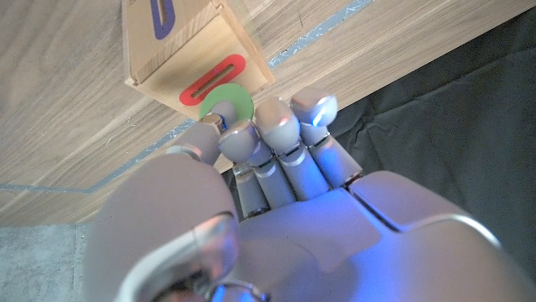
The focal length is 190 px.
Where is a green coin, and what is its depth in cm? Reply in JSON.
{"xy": [240, 95], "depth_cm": 12.7}
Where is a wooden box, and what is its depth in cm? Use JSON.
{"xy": [197, 50], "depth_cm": 12.7}
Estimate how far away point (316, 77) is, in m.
0.338
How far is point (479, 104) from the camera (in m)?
0.393
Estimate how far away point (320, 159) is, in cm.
9.8
